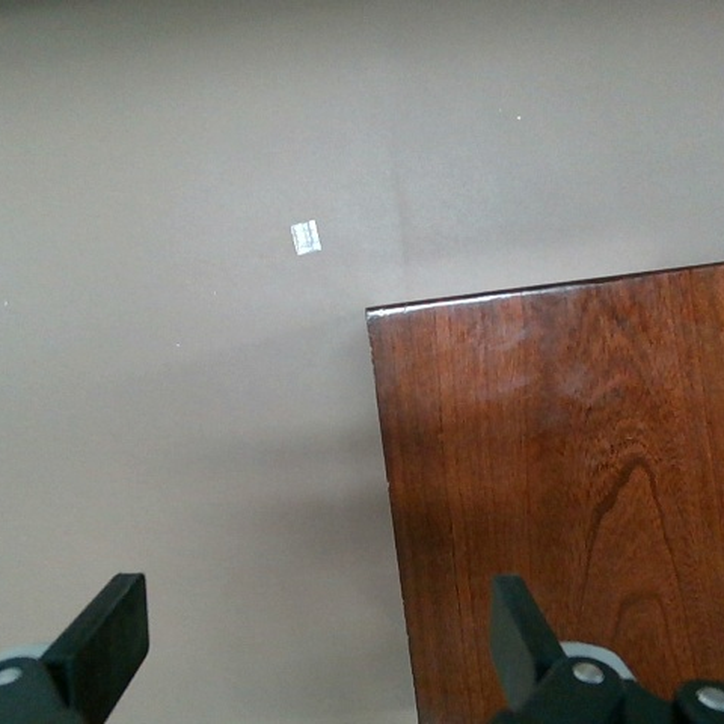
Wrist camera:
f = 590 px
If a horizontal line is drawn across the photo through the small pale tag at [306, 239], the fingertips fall below it.
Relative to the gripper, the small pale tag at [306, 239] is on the left.
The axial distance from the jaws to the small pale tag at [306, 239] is 414 mm.
